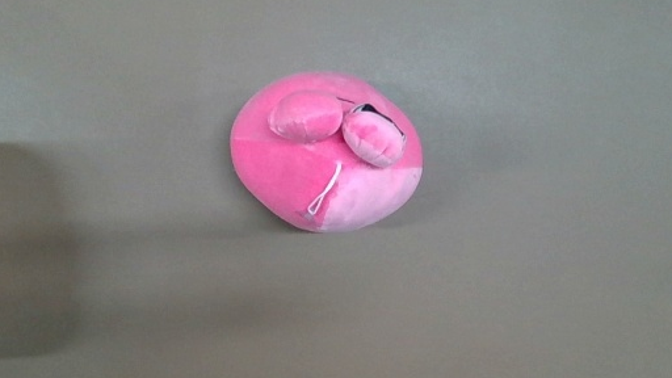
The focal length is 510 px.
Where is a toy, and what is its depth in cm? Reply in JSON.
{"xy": [326, 154], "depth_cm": 42.1}
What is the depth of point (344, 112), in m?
0.397
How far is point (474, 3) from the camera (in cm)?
53.8
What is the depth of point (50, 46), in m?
0.551
